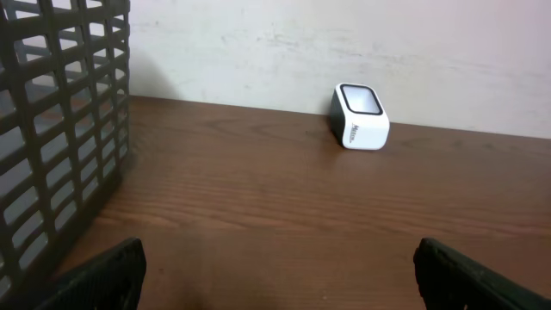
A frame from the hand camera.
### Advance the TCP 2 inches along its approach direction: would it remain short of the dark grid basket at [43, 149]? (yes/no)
Yes.

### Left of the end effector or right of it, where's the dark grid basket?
Left, as far as I can tell.

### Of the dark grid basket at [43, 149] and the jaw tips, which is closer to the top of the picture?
The dark grid basket at [43, 149] is nearer the top of the picture than the jaw tips.

